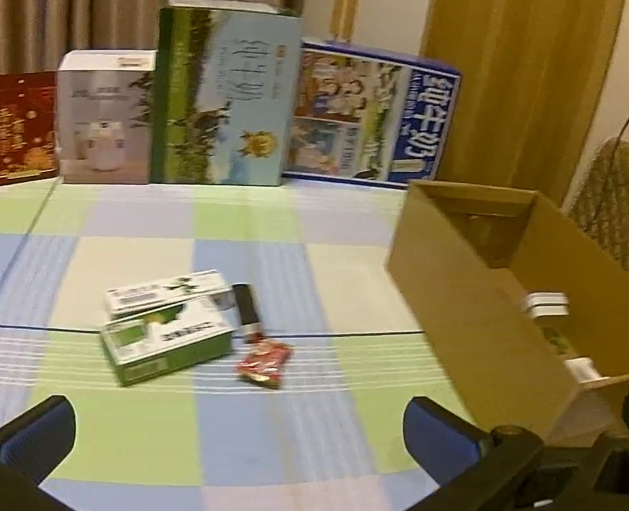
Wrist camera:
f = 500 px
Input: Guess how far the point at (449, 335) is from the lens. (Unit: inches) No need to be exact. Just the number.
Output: 20
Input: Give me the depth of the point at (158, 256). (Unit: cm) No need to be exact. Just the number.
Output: 58
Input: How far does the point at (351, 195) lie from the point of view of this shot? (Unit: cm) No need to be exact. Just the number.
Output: 82
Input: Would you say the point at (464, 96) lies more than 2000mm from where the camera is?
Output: no
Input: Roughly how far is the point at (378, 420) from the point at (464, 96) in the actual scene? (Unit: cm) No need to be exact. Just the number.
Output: 70
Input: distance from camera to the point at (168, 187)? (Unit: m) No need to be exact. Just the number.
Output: 0.73
